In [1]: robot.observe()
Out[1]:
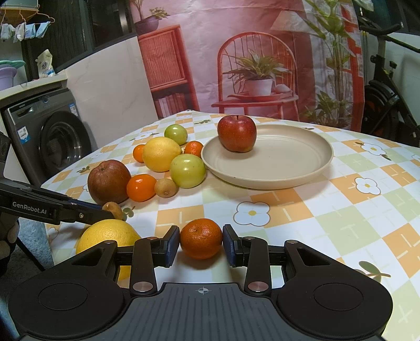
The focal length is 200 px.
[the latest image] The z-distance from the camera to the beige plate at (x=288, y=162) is 10in.
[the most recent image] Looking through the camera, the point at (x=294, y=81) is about 32in away.
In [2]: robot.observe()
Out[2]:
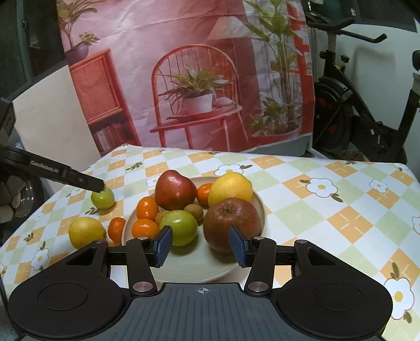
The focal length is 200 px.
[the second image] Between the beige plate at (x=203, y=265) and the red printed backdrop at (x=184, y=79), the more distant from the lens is the red printed backdrop.
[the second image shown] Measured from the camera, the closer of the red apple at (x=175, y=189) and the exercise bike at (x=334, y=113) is the red apple.
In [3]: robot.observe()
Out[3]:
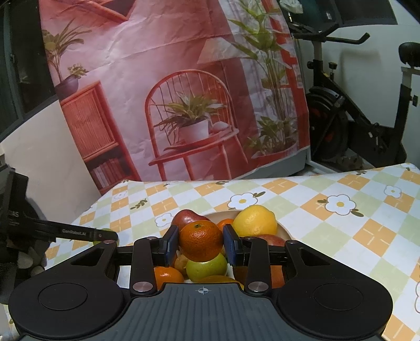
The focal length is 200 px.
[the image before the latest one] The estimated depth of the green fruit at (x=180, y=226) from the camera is 9in.
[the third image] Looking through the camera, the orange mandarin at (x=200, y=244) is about 5in away.
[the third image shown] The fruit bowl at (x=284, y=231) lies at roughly 9in from the camera.
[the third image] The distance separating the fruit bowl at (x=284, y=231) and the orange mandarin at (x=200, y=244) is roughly 6in.
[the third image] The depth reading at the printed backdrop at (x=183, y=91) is 31in.
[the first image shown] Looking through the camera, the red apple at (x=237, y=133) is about 11in away.
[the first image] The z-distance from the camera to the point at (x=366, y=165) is 9in.
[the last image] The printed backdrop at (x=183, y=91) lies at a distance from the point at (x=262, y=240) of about 32in.
